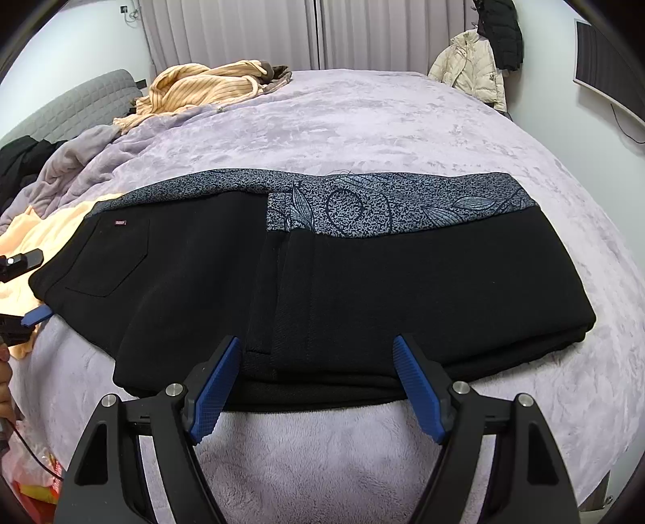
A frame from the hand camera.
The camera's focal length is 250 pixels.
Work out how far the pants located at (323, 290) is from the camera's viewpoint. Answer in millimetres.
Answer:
134
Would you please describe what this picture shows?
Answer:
A folded black garment with a patterned grey band lies on a pale, plush bed cover in front of a gripper, with other clothes and a grey curtain in the background.
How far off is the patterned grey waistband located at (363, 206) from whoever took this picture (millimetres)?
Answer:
167
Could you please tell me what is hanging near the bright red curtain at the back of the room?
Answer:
The curtain is grey; jackets hang near it.
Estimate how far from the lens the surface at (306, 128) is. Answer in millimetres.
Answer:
352
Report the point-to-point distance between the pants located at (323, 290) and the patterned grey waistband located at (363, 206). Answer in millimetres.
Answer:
72
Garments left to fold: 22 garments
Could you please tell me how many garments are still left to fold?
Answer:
There are 22 garments left to fold.
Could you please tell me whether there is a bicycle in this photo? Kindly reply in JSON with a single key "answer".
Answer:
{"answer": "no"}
